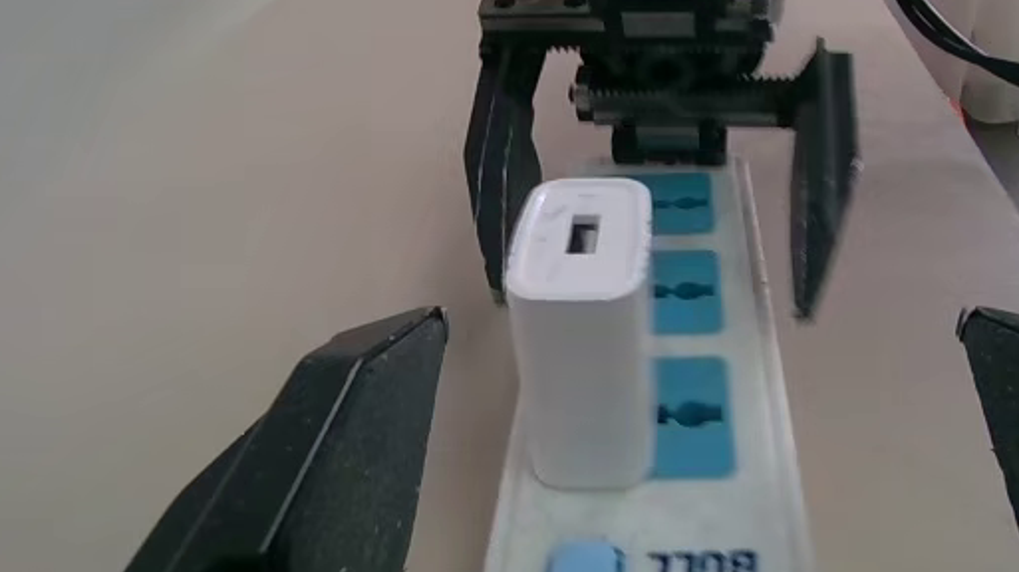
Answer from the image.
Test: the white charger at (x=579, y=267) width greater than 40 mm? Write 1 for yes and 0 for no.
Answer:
0
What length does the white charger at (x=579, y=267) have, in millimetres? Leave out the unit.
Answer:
56
